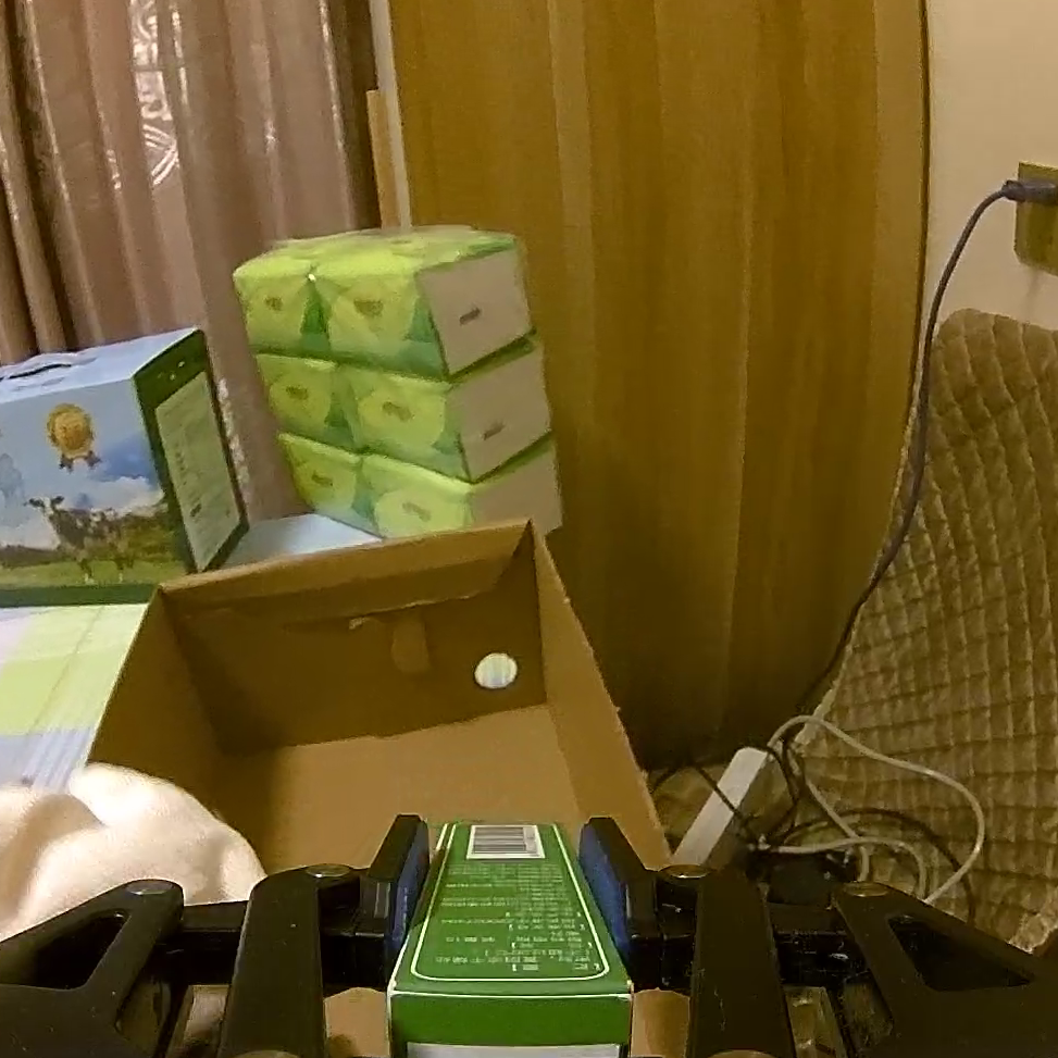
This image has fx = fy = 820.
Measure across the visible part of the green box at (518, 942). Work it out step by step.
Real size: about 2.5 cm
Endpoints: (408, 940), (612, 944)
Size in the image = sqrt((612 - 408)^2 + (944 - 940)^2) = 204 px
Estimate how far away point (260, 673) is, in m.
0.456
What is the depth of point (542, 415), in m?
0.606
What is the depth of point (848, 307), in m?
0.707
